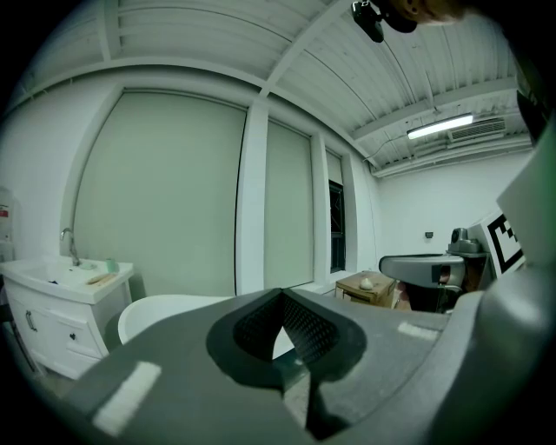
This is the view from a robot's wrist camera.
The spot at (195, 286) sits 0.920 metres from the camera.
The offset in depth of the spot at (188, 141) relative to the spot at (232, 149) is -0.231 metres.
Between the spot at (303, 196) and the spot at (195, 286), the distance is 1.456 metres.
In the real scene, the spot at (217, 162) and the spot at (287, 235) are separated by 1.016 metres, point to point.
